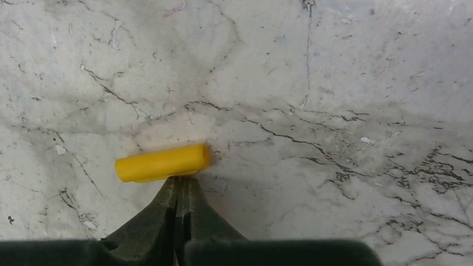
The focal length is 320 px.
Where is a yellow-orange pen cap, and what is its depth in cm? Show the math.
Location: (180, 161)
Edge pixels: (117, 172), (209, 156)
Apparent size = √((209 − 117)² + (172 − 156)²) = 93 px
Real size ≈ 4.4 cm
Distance = focal length × real size / apparent size = 320 × 4.4 / 93 = 15.1 cm
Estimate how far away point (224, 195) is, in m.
0.150
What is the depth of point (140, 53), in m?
0.134
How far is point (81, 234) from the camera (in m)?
0.181
